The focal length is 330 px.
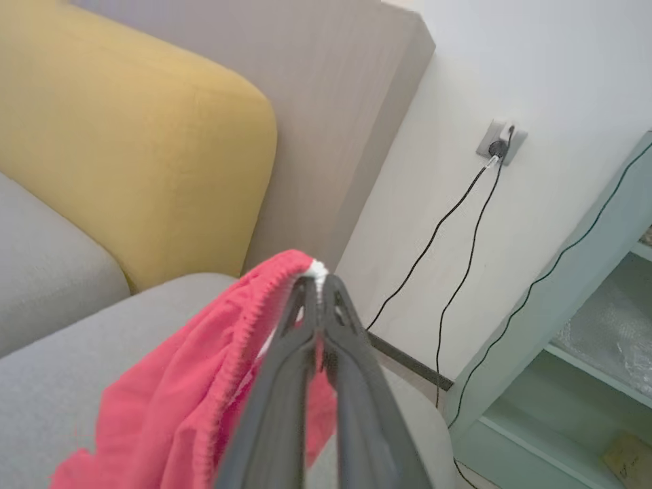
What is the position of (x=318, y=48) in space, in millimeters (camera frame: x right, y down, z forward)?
(-16, -388, 669)

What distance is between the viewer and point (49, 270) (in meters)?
0.524

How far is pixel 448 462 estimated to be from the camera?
440 millimetres

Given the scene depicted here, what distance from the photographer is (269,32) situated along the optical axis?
690 mm

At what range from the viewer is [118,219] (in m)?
0.570

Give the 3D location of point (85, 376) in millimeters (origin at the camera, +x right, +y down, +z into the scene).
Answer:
(-271, 149, 353)

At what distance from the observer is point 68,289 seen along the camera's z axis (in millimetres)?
530

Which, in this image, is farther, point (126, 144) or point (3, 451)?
point (126, 144)

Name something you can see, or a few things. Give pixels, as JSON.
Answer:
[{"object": "garment", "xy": [187, 394]}]

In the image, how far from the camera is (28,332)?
18.18 inches

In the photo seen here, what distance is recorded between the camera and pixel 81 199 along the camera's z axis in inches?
22.52

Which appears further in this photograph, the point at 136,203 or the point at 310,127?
the point at 310,127

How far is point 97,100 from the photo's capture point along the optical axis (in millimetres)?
521

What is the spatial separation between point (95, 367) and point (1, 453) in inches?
4.56

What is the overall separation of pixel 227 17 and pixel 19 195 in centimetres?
57.4

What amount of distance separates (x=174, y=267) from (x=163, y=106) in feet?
1.015

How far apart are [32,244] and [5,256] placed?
2.23 inches
